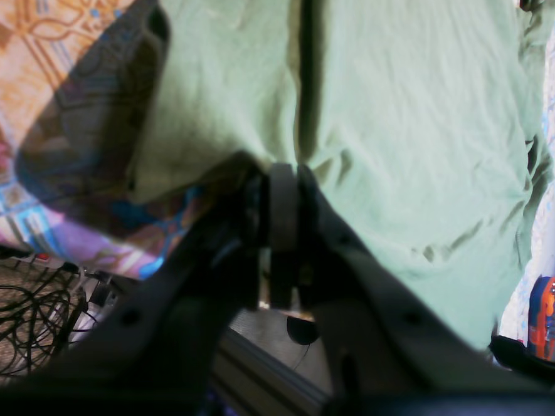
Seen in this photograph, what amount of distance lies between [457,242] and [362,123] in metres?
0.208

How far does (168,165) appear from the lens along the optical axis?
0.138 meters

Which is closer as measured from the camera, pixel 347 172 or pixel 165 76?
pixel 165 76

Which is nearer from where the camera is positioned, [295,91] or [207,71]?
[207,71]

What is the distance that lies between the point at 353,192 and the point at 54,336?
2.792 ft

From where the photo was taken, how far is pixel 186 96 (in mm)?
131

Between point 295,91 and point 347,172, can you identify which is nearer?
point 295,91

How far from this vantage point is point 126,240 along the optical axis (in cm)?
15.5

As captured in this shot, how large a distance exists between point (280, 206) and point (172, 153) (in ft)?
0.189

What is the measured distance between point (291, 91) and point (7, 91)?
0.123 metres

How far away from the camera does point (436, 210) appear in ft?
1.047

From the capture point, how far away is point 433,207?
1.030 ft

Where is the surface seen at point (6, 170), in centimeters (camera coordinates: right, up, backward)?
(-9.9, 1.4, -12.4)

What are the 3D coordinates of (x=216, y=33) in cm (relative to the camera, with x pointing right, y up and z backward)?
(-2.7, 7.9, -15.3)

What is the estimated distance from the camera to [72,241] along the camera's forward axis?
142 millimetres

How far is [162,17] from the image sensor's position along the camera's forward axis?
14.3cm

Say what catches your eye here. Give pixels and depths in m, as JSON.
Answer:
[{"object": "t-shirt", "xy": [405, 105], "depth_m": 0.263}]

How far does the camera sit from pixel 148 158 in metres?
0.137
